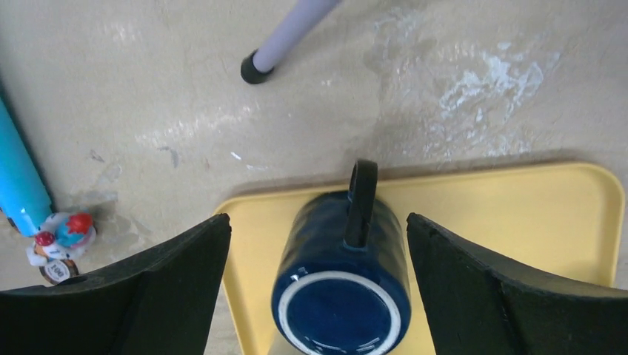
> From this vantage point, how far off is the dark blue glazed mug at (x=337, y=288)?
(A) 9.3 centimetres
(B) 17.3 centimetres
B
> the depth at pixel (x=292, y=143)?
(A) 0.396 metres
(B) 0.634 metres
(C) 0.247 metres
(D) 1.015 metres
C
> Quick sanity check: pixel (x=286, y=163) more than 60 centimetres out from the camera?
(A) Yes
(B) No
B
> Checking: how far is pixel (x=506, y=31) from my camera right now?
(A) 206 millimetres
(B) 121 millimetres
A
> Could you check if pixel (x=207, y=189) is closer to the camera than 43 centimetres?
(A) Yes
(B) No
A
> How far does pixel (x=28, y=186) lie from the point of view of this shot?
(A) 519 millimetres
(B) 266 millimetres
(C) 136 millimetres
B
